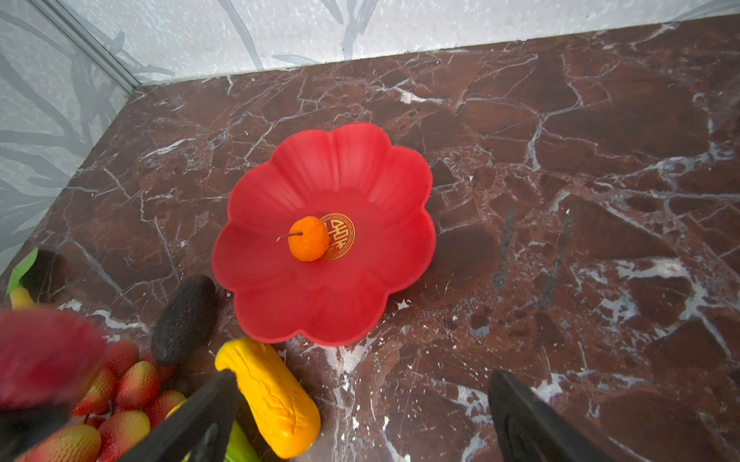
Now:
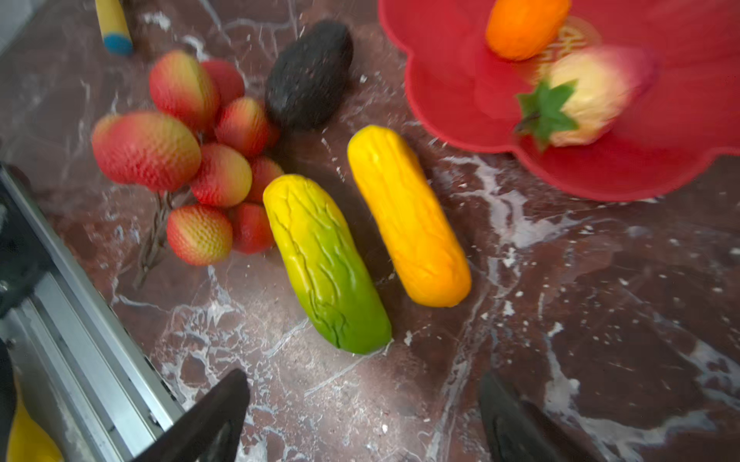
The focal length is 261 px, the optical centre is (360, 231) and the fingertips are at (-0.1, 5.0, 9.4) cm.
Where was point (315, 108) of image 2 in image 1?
[191, 341]
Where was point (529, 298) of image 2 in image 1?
[364, 407]
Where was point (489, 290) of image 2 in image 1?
[340, 414]
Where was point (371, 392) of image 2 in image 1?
out of view
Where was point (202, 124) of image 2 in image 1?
[101, 406]
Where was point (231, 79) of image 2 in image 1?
[125, 354]
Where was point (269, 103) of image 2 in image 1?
[155, 357]
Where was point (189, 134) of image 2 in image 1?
[88, 428]
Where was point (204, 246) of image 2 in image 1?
out of view
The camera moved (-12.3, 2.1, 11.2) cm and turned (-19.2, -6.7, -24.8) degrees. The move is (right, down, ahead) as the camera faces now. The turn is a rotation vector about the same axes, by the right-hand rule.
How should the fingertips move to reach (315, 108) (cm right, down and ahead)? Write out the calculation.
Match in image 1: (191, 341)
Lens distortion: small
With the camera's turn undone = (191, 341) rotated by (19.2, 6.7, 24.8) degrees = (226, 181)
Disparity in x = 226 − 315 = -89 px
Pixels from centre = 226 − 360 = -134 px
Depth = (focal length × move right − pixels from centre × move ahead) / disparity = (261 × (-12.3) − (-134) × 11.2) / (-89) = (-3210.3 − (-1500.8)) / (-89) = -1709.5 / (-89) = 19.2 cm
Right of the camera ≈ -3.3 cm
Down from the camera ≈ -8.5 cm
From the fingertips = (right, down, depth) − fingertips = (-3.3, -8.5, 19.2) − (-0.1, 5.0, 9.4) = (-3.2, -13.5, 9.8) cm
Would closing now pinch that exact spot? no
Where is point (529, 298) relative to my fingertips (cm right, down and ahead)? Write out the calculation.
Match in image 1: (364, 407)
Lens distortion: small
With the camera's turn undone = (364, 407) rotated by (19.2, 6.7, 24.8) degrees = (345, 296)
Disparity in x = 345 − 529 = -184 px
Pixels from centre = 345 − 360 = -15 px
Depth = (focal length × move right − pixels from centre × move ahead) / disparity = (261 × (-12.3) − (-15) × 11.2) / (-184) = (-3210.3 − (-168)) / (-184) = -3042.3 / (-184) = 16.5 cm
Right of the camera ≈ 10.7 cm
Down from the camera ≈ 4.0 cm
From the fingertips = (right, down, depth) − fingertips = (10.7, 4.0, 16.5) − (-0.1, 5.0, 9.4) = (10.8, -1.0, 7.1) cm
Would closing now pinch that exact spot? no
